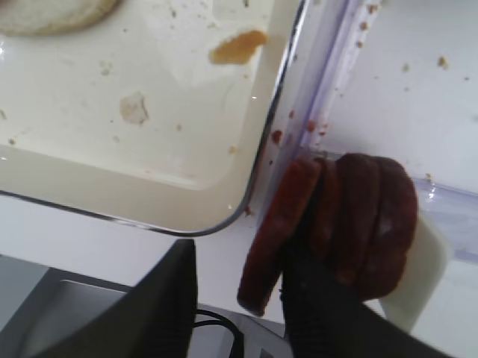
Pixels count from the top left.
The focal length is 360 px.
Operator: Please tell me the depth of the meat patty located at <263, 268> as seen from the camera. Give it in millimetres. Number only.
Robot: 118
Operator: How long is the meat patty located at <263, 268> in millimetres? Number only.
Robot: 55
